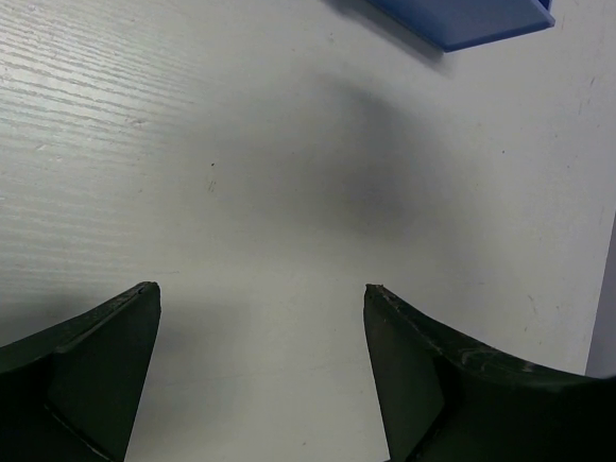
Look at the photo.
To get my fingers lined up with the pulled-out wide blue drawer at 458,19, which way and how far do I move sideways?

Around 12.7 cm right.

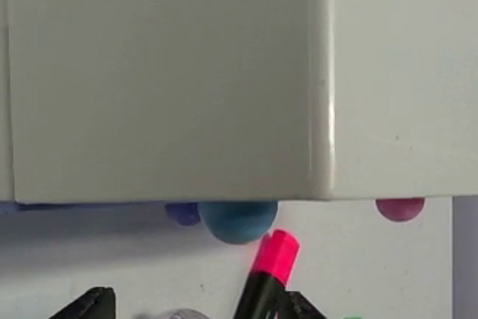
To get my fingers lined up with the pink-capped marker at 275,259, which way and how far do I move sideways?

Around 4.3 cm right.

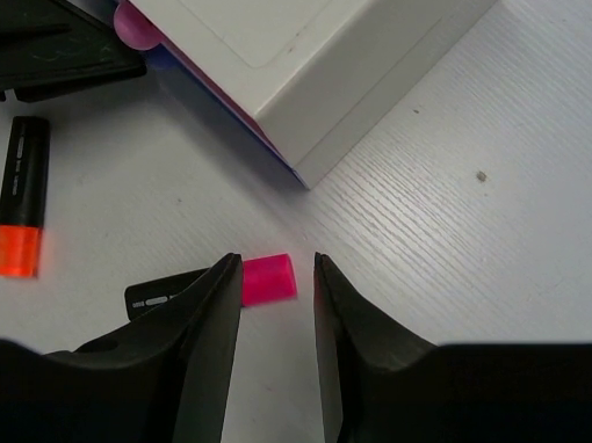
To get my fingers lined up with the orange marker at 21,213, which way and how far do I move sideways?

Around 17.0 cm left.

